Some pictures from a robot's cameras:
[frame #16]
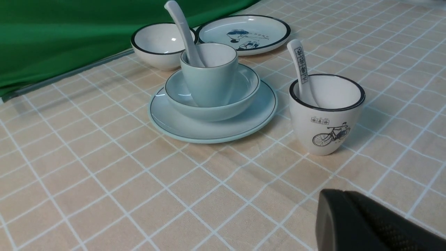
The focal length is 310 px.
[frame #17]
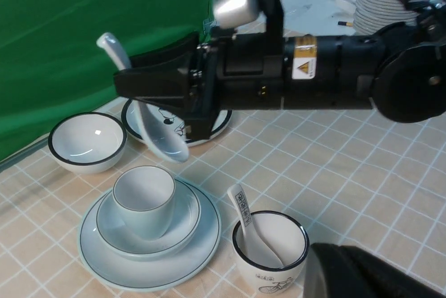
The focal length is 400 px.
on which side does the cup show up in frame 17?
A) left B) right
A
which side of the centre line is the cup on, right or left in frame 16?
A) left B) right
B
